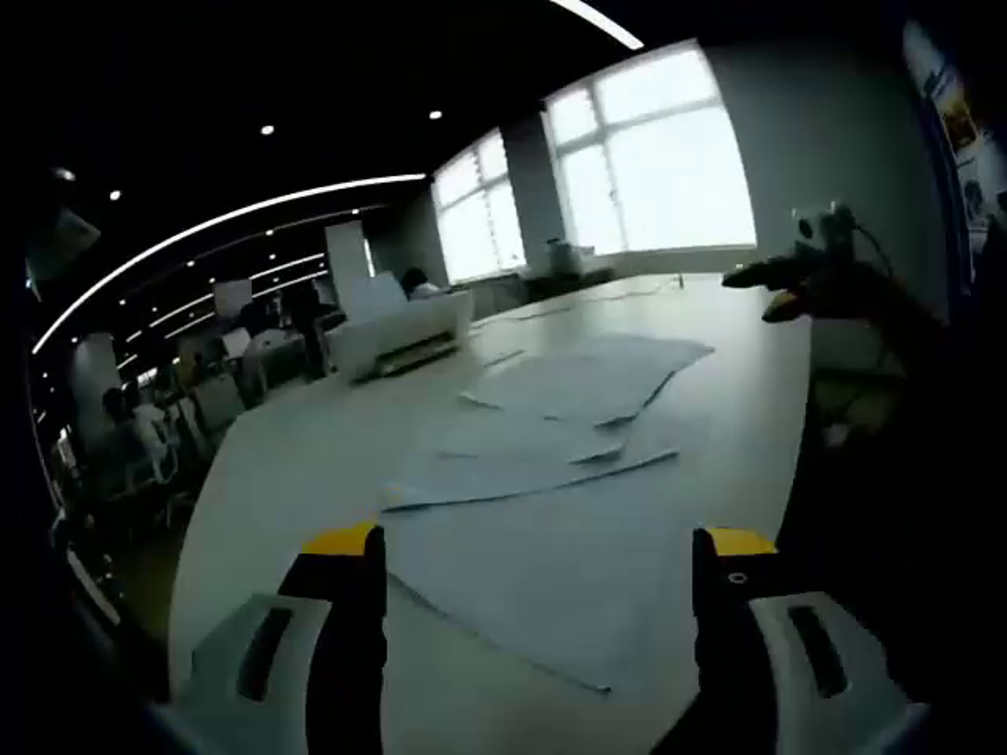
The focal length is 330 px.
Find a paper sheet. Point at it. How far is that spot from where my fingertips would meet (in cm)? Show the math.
Where the fingertips would meet: at (523, 506), depth ≈ 12.4 cm
Paper sheet: at (600, 381), depth ≈ 48.6 cm
Ahead = object depth − fingertip depth = 48.6 − 12.4 = 36.2 cm
Right of the fingertips ≈ 10.7 cm
Down from the fingertips ≈ -4.6 cm
Distance = √(ahead² + right² + down²) = √(36.2² + 10.7² + (-4.6)²) = 38.0 cm
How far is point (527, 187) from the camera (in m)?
3.00
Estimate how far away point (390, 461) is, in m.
0.37
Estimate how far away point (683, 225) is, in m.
2.17
